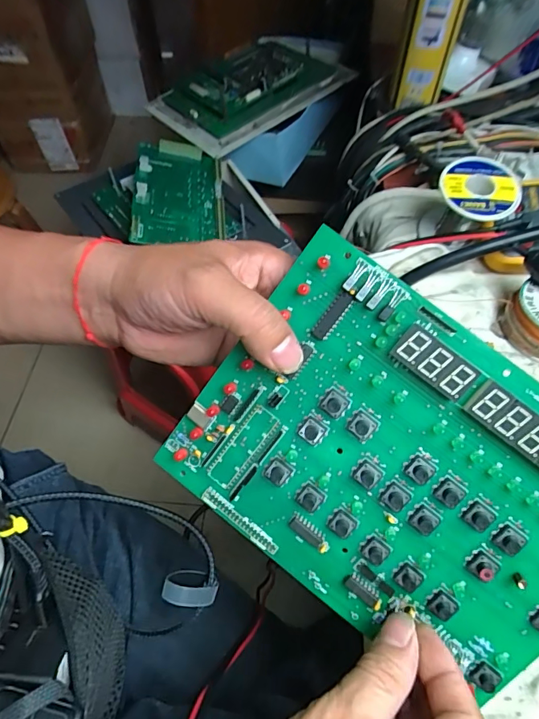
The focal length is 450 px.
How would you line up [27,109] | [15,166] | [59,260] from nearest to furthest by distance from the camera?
1. [59,260]
2. [27,109]
3. [15,166]

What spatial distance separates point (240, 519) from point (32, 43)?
139.4 cm

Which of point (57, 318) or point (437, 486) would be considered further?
point (57, 318)

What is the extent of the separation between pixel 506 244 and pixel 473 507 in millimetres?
237

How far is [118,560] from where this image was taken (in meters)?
0.37

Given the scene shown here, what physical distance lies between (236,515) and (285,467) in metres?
0.04

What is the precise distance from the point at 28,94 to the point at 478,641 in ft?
5.18

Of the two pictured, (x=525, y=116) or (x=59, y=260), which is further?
(x=525, y=116)

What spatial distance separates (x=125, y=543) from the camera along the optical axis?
0.38 meters

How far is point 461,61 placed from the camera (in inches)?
23.37

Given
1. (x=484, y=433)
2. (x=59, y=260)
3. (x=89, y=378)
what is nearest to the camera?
(x=484, y=433)

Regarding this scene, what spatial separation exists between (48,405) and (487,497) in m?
0.82

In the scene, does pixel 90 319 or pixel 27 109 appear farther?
pixel 27 109

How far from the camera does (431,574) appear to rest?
234 mm

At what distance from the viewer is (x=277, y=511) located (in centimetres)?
24.9

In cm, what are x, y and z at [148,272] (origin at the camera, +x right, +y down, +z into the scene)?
(-6.0, -4.3, 22.5)

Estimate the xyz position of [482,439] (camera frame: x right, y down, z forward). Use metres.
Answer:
(0.105, 0.039, 0.221)

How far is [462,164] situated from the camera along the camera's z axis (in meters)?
0.38

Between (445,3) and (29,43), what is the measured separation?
1.12 meters

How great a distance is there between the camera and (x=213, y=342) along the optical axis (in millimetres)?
272

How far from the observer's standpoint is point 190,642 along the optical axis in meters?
0.36

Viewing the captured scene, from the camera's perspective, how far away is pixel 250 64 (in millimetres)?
753

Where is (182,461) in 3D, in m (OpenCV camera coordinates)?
(-0.050, 0.058, 0.256)
